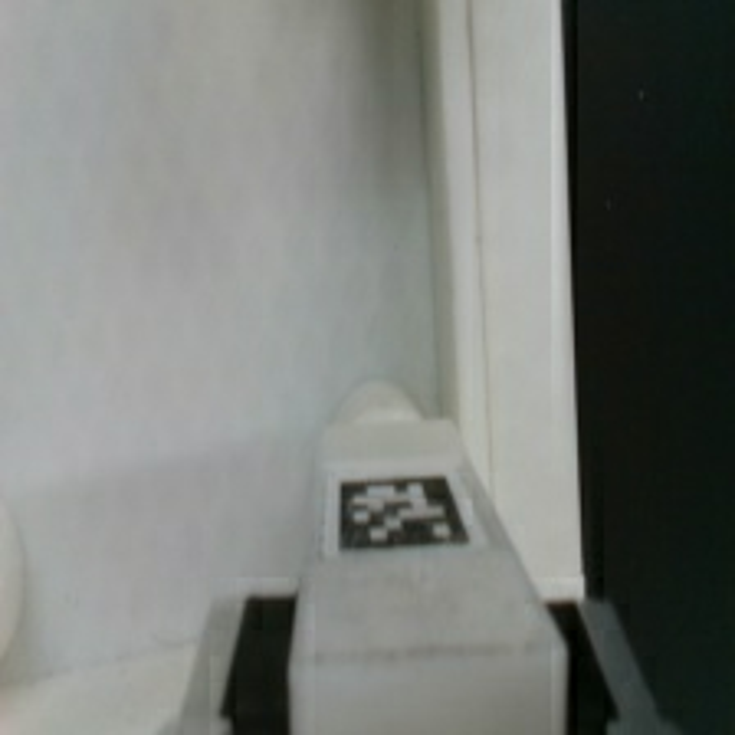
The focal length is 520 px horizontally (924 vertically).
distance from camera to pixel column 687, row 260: 6 inches
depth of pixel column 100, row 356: 6 inches
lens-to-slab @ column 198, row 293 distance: 6 inches
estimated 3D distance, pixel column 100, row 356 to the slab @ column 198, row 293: 1 inch
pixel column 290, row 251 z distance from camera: 6 inches
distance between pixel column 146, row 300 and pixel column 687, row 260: 6 inches
